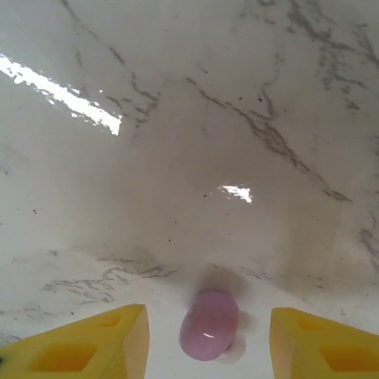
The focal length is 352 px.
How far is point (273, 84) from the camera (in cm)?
7.0
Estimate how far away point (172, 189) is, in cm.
8.6
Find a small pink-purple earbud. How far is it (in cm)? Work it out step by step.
Pixel: (210, 326)
Edges: (195, 358), (228, 293)
Span in the image = √((228 - 195)² + (358 - 293)²) = 73 px
Real span ≈ 2.0 cm
Depth = focal length × real span / span in the image = 352 × 2.0 / 73 = 9.6 cm
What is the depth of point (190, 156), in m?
0.081
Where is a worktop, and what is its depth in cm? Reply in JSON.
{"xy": [190, 105], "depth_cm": 7.4}
